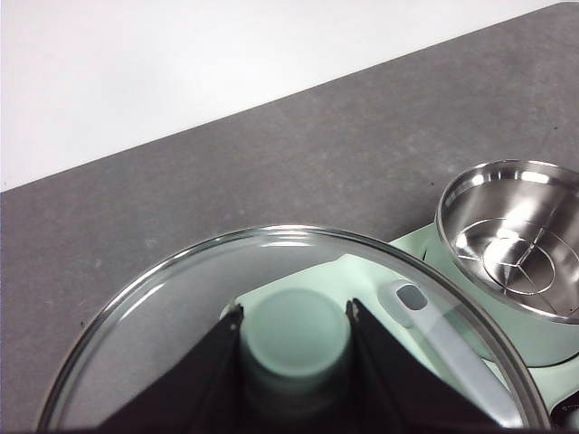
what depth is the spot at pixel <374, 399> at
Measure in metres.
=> Maybe 0.089 metres.
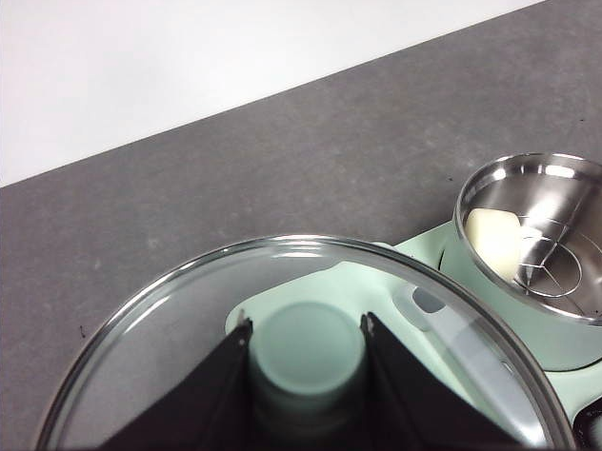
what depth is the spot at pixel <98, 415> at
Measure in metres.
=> Maybe 0.143 metres.
